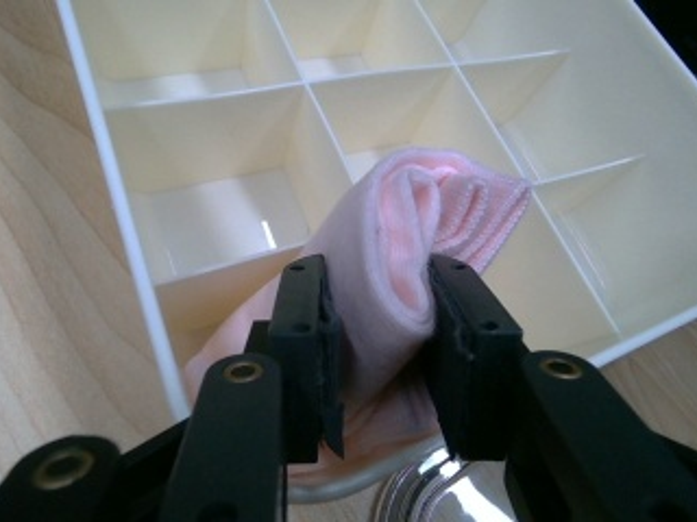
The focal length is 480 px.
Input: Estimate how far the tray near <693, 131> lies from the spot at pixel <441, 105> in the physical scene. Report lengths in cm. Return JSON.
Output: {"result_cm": 9.5}
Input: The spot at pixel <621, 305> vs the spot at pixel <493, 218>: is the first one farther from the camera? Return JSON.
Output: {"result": true}
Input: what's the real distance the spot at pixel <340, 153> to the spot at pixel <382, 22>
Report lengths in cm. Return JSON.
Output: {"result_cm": 9.4}
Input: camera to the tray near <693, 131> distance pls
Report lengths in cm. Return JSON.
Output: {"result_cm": 17.8}
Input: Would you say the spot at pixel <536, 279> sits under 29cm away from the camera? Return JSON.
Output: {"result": true}
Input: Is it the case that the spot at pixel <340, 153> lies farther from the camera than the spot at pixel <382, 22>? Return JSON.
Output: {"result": false}
